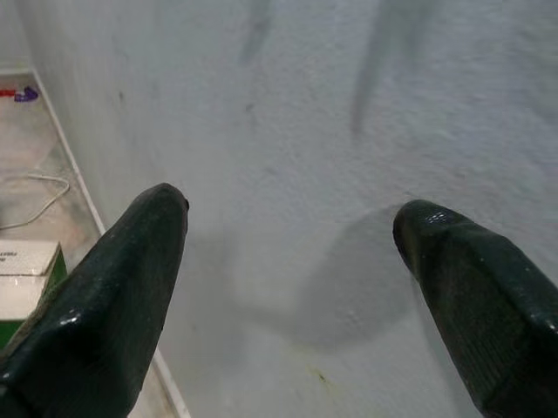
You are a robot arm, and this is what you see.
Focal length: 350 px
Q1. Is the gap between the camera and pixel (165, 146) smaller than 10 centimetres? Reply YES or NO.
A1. NO

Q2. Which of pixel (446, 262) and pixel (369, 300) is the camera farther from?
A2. The farther one is pixel (369, 300).

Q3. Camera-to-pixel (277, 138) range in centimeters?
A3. Approximately 15.2 centimetres.

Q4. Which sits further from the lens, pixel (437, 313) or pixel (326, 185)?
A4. Pixel (326, 185) is the more distant one.

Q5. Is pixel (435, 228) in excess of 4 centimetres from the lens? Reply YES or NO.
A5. YES

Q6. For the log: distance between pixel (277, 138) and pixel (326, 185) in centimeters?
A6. I get 3.3 centimetres.

